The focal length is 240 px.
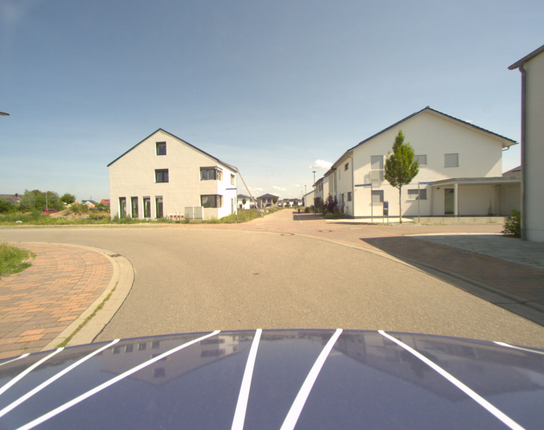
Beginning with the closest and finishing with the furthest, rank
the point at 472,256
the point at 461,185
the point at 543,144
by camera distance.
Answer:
the point at 472,256 < the point at 543,144 < the point at 461,185

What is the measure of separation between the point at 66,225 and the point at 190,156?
12.7m

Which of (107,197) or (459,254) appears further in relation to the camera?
(107,197)

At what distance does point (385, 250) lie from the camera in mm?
8280

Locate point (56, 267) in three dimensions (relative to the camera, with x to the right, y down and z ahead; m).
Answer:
(-6.62, 1.61, 6.93)

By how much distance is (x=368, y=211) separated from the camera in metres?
21.4

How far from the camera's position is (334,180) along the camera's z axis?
3132 cm

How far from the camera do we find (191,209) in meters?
19.6

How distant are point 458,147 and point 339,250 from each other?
18814 mm

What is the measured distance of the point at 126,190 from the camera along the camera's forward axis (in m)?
24.2

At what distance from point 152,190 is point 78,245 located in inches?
541

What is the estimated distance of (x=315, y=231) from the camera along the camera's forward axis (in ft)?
47.1

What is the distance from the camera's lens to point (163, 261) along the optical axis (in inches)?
308

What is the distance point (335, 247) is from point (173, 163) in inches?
789

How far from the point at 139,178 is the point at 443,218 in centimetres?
2723

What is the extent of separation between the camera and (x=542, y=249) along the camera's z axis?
7679 mm

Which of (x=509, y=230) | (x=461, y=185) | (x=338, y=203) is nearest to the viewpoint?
(x=509, y=230)

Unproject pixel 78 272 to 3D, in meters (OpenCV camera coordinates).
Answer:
(-5.56, 1.62, 6.49)

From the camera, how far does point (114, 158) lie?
78.8ft

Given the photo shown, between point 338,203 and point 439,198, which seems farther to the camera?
point 338,203

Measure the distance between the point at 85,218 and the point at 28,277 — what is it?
86.9ft

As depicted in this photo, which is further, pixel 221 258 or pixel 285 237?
pixel 285 237

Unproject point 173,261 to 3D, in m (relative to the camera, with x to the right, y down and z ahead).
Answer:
(-3.26, 1.53, 7.66)
